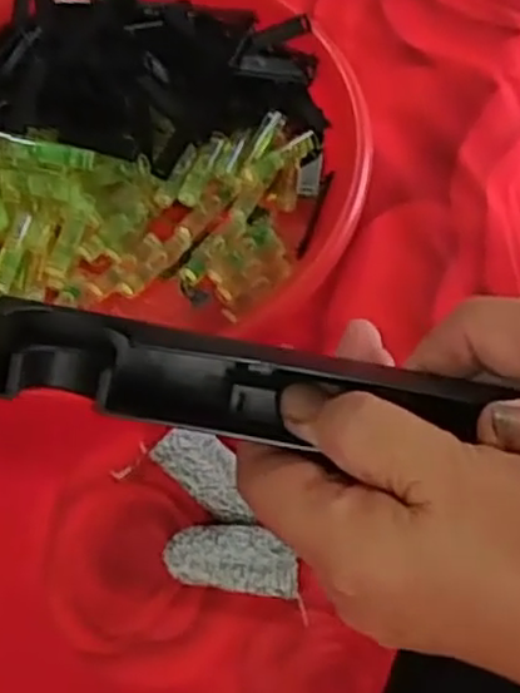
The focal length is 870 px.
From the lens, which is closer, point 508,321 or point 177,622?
point 508,321

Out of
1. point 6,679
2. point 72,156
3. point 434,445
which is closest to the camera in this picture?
point 434,445

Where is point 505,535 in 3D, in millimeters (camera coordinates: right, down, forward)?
(63, 48, 226)

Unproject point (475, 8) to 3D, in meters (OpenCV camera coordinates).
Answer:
(0.124, -0.194, 0.482)

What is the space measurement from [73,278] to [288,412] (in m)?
0.179

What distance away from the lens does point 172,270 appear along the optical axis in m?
0.414

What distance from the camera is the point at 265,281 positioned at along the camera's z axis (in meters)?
0.404

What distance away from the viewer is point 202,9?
1.503 ft

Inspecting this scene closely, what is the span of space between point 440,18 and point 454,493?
0.340 meters

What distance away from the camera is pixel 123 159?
16.06 inches

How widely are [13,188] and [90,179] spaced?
3.7cm

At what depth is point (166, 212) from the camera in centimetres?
42.1

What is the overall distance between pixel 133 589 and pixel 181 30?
0.887 feet

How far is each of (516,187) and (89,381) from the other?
0.278 meters

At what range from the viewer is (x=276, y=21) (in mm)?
444

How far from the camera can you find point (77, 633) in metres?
0.350

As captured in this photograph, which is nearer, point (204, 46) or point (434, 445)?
point (434, 445)

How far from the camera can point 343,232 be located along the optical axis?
0.409 m

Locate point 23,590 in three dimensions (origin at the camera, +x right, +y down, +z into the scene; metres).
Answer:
(-0.095, 0.097, 0.356)

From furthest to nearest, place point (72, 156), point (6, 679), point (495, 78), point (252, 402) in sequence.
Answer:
point (495, 78) > point (72, 156) > point (6, 679) > point (252, 402)

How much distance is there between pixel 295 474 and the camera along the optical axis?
258 mm

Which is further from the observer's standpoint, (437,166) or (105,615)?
(437,166)

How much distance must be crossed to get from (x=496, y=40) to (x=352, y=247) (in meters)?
0.163
